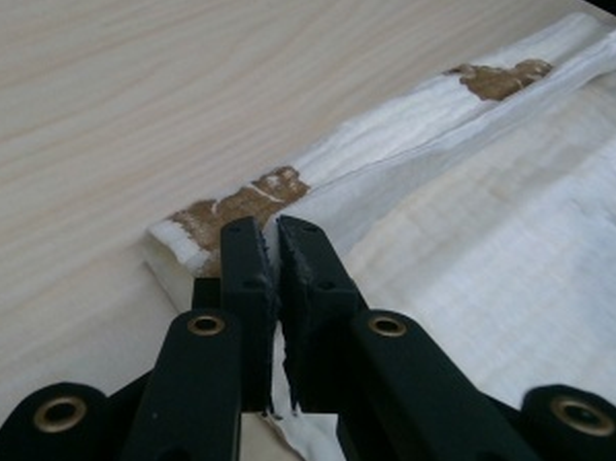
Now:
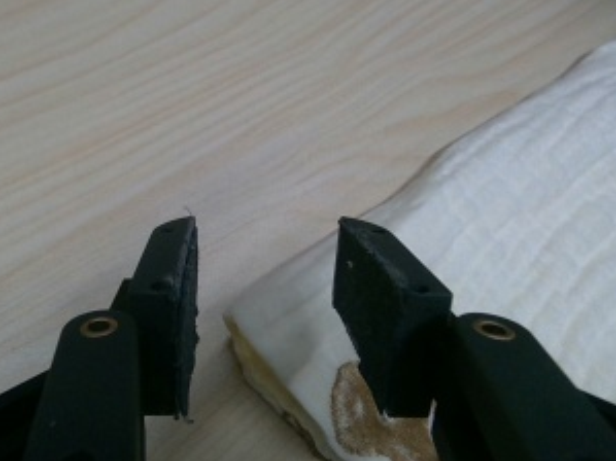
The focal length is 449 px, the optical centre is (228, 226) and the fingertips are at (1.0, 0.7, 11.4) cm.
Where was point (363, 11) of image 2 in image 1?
[336, 75]
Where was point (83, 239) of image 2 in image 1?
[95, 269]
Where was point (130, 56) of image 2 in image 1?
[136, 113]
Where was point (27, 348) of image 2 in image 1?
[50, 360]
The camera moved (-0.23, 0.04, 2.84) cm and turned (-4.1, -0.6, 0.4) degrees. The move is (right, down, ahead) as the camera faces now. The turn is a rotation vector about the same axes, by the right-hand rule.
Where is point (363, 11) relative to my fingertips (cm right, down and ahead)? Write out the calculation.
Match in image 1: (336, 75)
Lens distortion: small
Without the rotation = (336, 75) rotated by (4.1, 0.6, -0.4) degrees = (343, 37)
Parallax in y = 37 - 11 = 26 px
Pixels from centre = 37 - 226 = -189 px
Depth = (focal length · move down - pixels from centre · move ahead) / parallax = (449 · 0.04 - (-189) · 2.84) / 26 = (17.96 - (-536.76)) / 26 = 554.72 / 26 = 21.3 cm
Right of the camera = (x - centre x) · depth / focal length = (363 - 228) · 21.3 / 449 = 6.4 cm
Down from the camera = (y - centre y) · depth / focal length = (11 - 226) · 21.3 / 449 = -10.2 cm
From the fingertips = (right, down, depth) - fingertips = (6.4, -10.2, 21.3) - (1.0, 0.7, 11.4) = (5.4, -10.9, 9.9) cm
Between the fingers? no
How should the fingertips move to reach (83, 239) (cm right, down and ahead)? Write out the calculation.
Match in image 1: (95, 269)
Lens distortion: small
Without the rotation = (95, 269) rotated by (4.1, 0.6, -0.4) degrees = (101, 238)
Parallax in x = 101 - 83 = 18 px
Pixels from centre = 101 - 228 = -127 px
Depth = (focal length · move right - pixels from centre · move ahead) / parallax = (449 · (-0.23) - (-127) · 2.84) / 18 = (-103.27 - (-360.68)) / 18 = 257.41 / 18 = 14.3 cm
Right of the camera = (x - centre x) · depth / focal length = (83 - 228) · 14.3 / 449 = -4.6 cm
Down from the camera = (y - centre y) · depth / focal length = (239 - 226) · 14.3 / 449 = 0.4 cm
From the fingertips = (right, down, depth) - fingertips = (-4.6, 0.4, 14.3) - (1.0, 0.7, 11.4) = (-5.6, -0.3, 2.9) cm
Between the fingers? no
